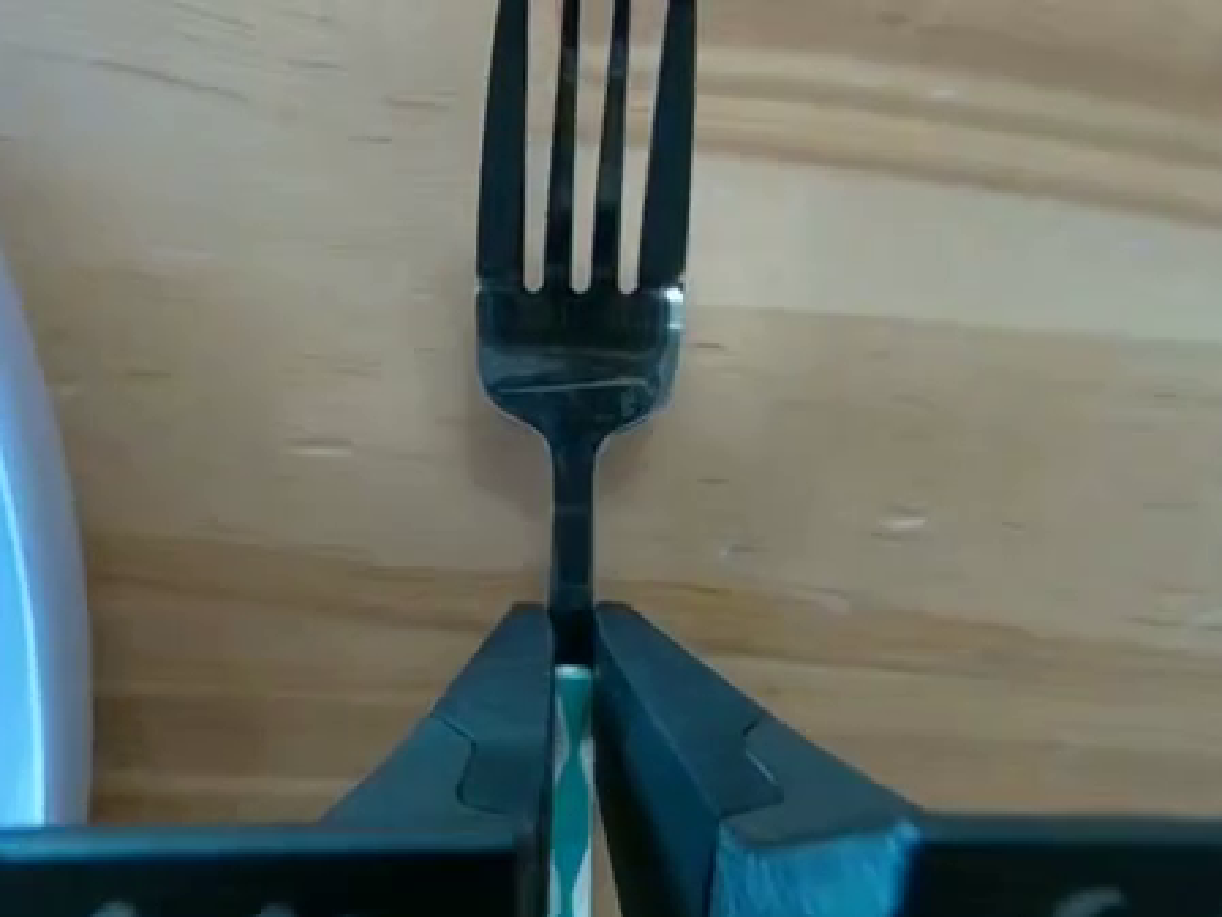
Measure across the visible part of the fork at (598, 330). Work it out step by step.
Actual size ≈ 2.3 cm
Endpoints: (477, 323), (678, 335)
Size in pixels = sqrt((678 - 477)^2 + (335 - 323)^2) = 201 px
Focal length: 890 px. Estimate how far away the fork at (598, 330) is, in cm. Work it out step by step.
Depth = focal length * actual size / size in pixels = 890 * 2.3 / 201 = 10.2 cm
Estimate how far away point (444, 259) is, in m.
0.110
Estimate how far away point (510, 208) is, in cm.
9.8
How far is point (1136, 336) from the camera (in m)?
0.106
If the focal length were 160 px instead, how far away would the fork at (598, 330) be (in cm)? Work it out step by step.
Depth = focal length * actual size / size in pixels = 160 * 2.3 / 201 = 1.8 cm
